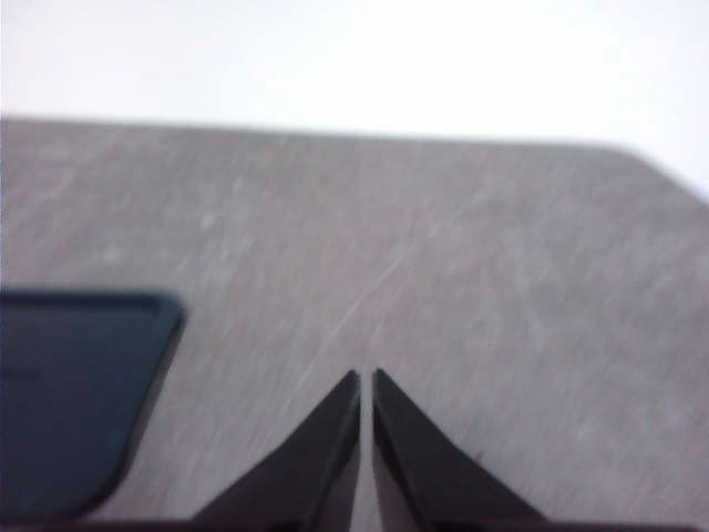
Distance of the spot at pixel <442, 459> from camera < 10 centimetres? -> yes
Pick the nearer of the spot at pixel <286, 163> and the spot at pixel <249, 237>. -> the spot at pixel <249, 237>
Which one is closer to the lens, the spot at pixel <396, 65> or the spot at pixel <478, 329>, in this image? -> the spot at pixel <478, 329>
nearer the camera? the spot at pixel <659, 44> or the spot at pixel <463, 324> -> the spot at pixel <463, 324>
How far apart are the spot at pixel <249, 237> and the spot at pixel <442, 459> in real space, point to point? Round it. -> 38 centimetres
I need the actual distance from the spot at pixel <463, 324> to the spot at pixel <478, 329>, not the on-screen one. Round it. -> 1 centimetre
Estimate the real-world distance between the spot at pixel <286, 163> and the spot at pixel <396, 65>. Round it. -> 21 centimetres
